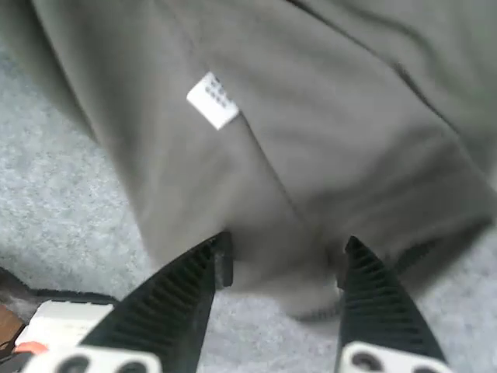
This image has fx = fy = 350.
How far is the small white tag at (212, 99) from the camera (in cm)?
14.3
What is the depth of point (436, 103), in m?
0.134
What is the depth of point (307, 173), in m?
0.151
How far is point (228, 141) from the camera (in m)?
0.151
